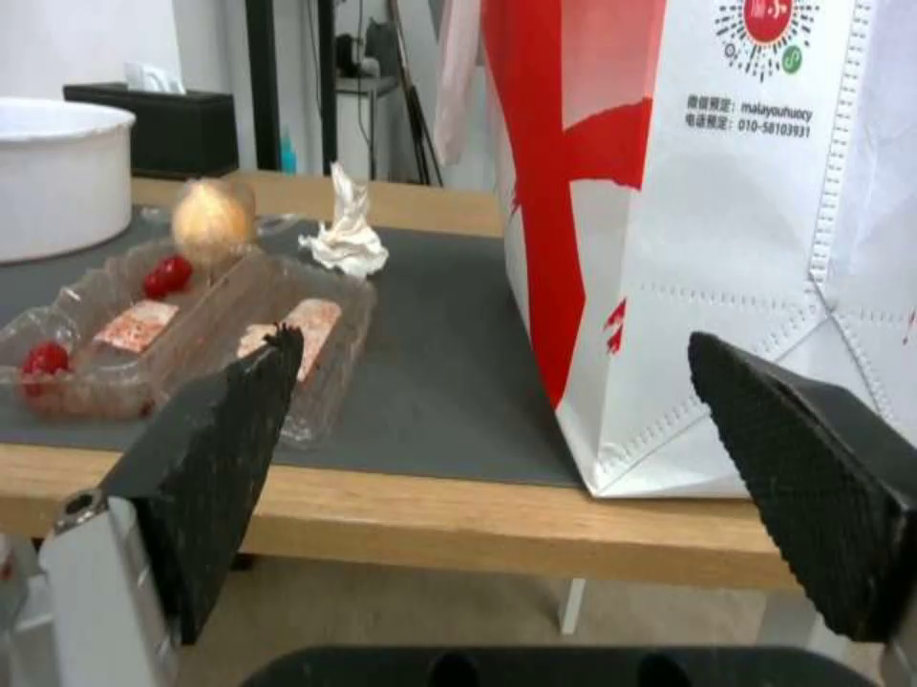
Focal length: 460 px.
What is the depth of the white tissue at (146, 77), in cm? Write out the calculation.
Real size ≈ 9.7 cm
Edge pixels: (125, 75), (179, 80)
Apparent size = sqrt((179 - 125)^2 + (80 - 75)^2) = 54 px
Depth = focal length * real size / apparent size = 460 * 9.7 / 54 = 82.6 cm
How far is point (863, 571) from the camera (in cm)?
7.3
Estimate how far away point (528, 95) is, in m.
0.254
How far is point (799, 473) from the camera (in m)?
0.086
